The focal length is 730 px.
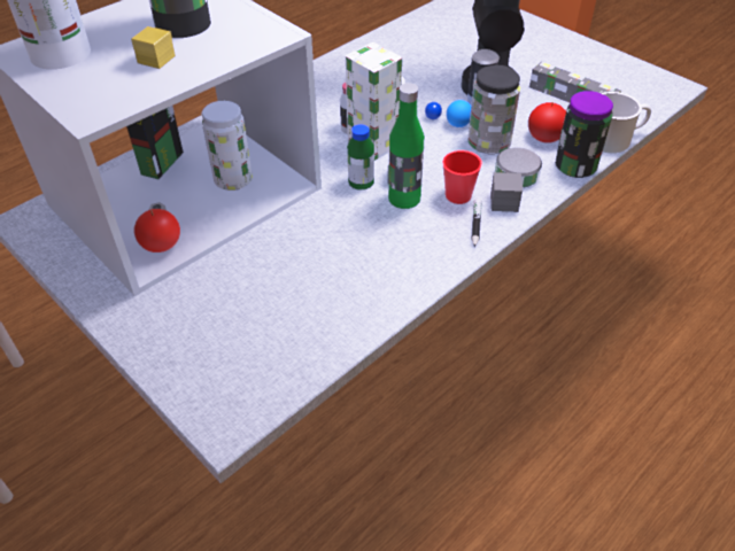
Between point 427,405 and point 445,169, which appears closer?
point 445,169

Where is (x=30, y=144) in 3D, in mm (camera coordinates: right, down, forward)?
(-546, -213, 1179)

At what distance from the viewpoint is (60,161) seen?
1.08m

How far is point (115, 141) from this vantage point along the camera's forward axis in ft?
8.22

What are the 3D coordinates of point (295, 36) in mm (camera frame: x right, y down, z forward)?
(-111, -372, 1130)

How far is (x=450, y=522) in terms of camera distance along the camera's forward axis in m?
1.56

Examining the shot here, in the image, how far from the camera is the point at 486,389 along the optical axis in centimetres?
179.2

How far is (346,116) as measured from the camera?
4.727 ft

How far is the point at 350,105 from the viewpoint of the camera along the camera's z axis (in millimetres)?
1372

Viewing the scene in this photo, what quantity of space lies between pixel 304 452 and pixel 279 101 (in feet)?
2.68

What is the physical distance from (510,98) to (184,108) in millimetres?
1631

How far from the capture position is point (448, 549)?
1519mm

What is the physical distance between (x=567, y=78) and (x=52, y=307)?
1.45m

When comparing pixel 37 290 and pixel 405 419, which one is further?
pixel 37 290

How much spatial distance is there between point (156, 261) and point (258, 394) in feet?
1.06

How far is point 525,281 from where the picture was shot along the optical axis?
6.692 feet

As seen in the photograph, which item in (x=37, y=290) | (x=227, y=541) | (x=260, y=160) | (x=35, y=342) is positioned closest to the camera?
(x=260, y=160)
